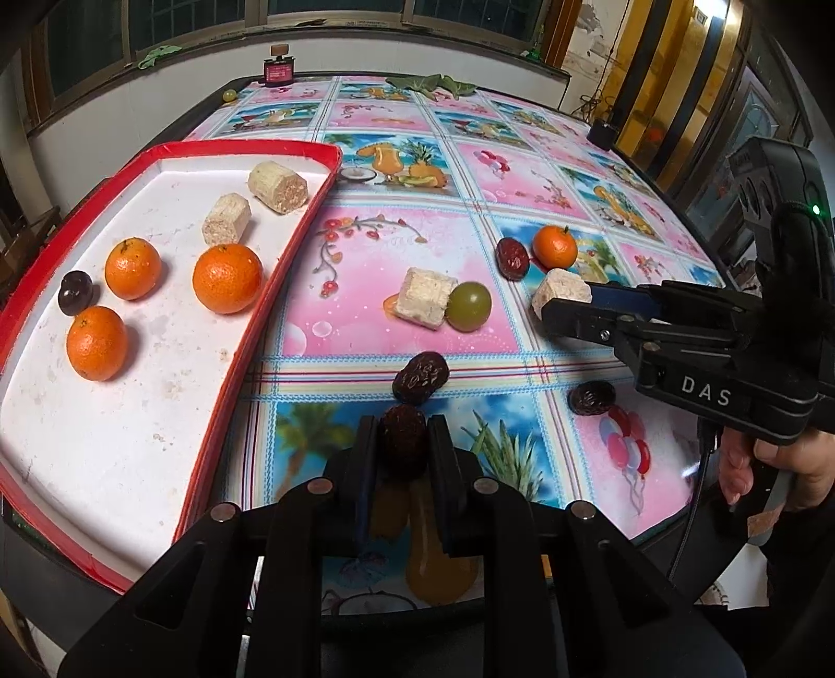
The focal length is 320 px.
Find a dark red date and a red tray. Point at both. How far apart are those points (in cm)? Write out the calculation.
Dark red date: pixel (402, 435), depth ≈ 11.3 cm
Red tray: pixel (219, 397), depth ≈ 9.9 cm
Gap in the image plane ≈ 6.6 cm
Depth gap = 11.3 - 9.9 = 1.4 cm
Straight-line distance = √(gap in the image plane² + depth gap²) = √(6.6² + 1.4²) = 6.7 cm
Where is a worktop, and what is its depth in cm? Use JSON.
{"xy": [365, 271], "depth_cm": 18.5}
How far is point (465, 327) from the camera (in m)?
0.161
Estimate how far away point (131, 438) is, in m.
0.104
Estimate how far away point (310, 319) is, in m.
0.161
